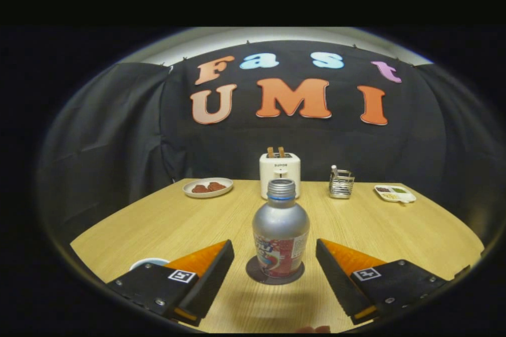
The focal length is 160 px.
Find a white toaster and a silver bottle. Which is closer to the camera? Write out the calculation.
White toaster: pixel (280, 173), depth ~ 54.7 cm
Silver bottle: pixel (281, 230), depth ~ 17.2 cm
Compare the depths: 17.2 < 54.7
Answer: silver bottle
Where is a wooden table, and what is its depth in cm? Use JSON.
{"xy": [396, 230], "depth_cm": 31.2}
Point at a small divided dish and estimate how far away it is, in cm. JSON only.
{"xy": [395, 193], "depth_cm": 50.7}
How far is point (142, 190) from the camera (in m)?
0.776
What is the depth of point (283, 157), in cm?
57.5
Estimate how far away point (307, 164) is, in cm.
79.7
